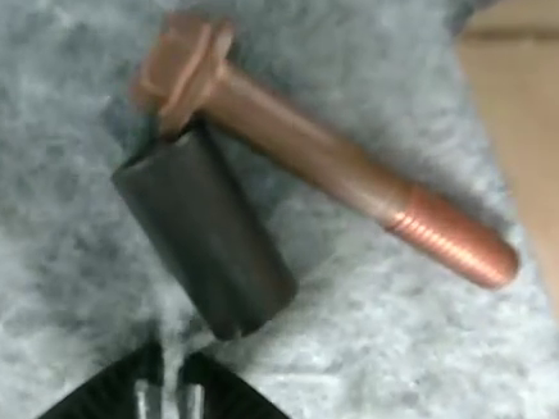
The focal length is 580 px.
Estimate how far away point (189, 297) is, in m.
0.10
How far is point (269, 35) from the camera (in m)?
0.08
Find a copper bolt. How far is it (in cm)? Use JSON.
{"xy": [292, 145], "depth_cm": 8.4}
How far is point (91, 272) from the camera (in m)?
0.10
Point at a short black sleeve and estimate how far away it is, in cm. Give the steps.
Pixel: (205, 227)
Opposite edges: (150, 141), (266, 322)
Size in pixels = sqrt((266 - 150)**2 + (322 - 141)**2) = 215 px
True size ~ 3.5 cm
Distance from the camera = focal length * true size / size in pixels = 580 * 3.5 / 215 = 9.4 cm
